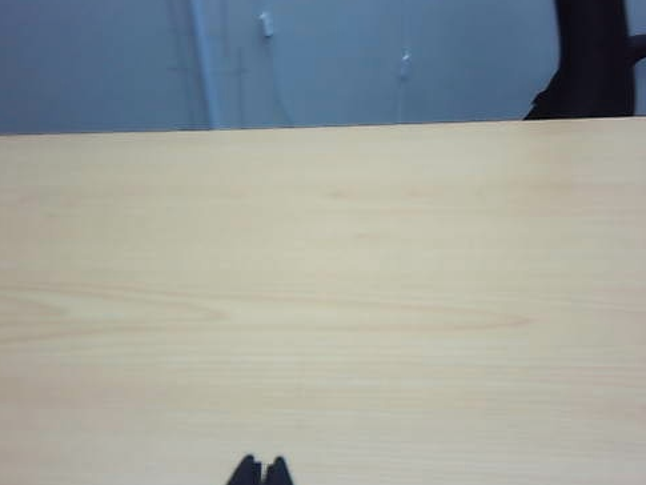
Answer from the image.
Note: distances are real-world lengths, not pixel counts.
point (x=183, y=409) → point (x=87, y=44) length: 2.1 m
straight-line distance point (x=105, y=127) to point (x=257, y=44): 0.7 m
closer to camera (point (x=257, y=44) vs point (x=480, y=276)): Point (x=480, y=276)
